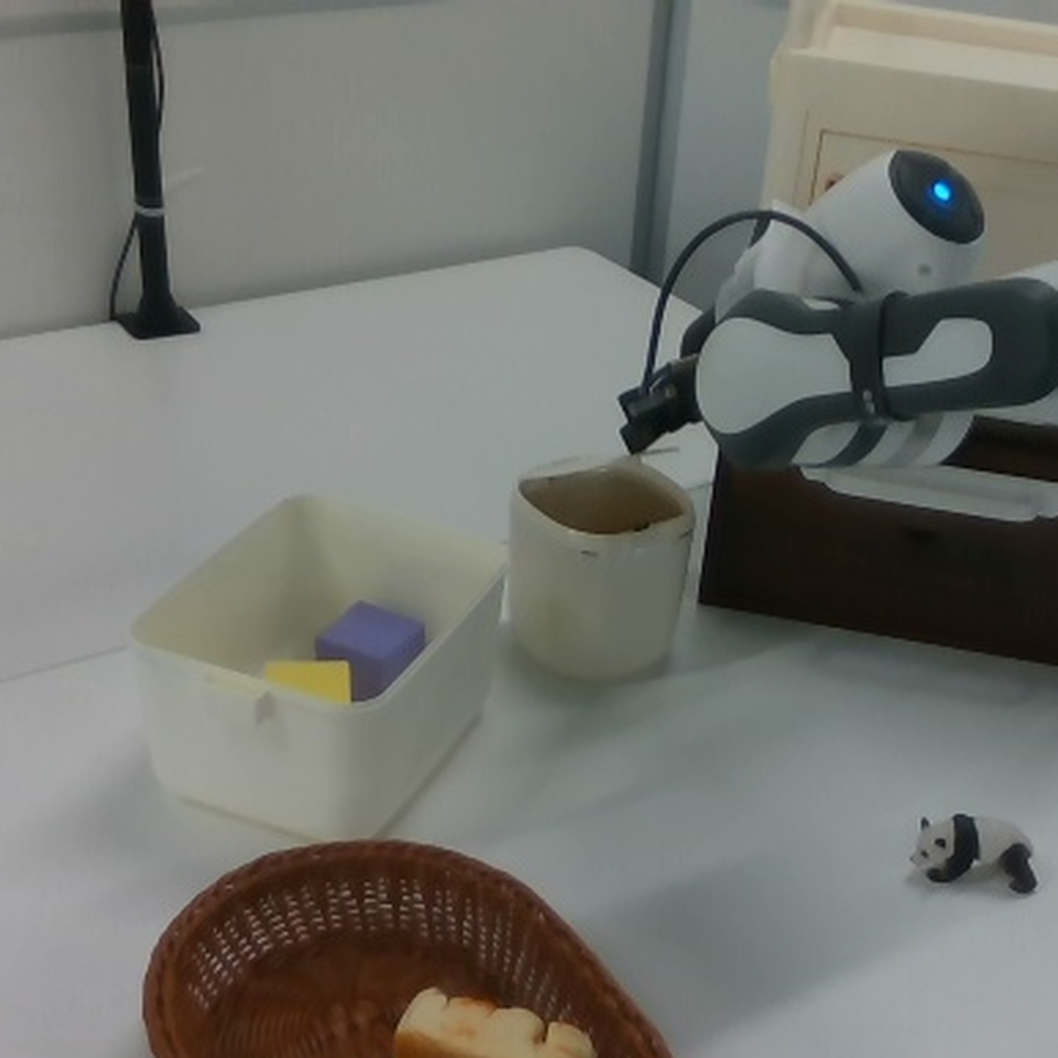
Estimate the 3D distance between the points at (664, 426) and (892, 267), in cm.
27.2
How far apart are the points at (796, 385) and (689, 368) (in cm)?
23.5
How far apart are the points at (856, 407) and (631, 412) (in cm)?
30.4
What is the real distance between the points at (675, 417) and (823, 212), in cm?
23.0
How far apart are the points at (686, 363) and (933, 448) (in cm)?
21.2
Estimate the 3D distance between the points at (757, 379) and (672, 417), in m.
0.282
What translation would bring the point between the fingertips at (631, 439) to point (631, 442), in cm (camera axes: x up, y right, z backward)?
-0.5, 0.0, 2.1
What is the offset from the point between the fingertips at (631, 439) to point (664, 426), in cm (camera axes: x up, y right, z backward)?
0.2, 2.3, 6.1
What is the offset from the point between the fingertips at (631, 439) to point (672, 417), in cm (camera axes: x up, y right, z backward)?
0.7, 2.9, 6.4
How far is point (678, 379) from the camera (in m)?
1.147
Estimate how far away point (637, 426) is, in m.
1.164
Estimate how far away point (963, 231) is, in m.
0.969
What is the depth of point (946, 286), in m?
0.970
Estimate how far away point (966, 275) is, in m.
0.980
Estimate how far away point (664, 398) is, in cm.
116.1
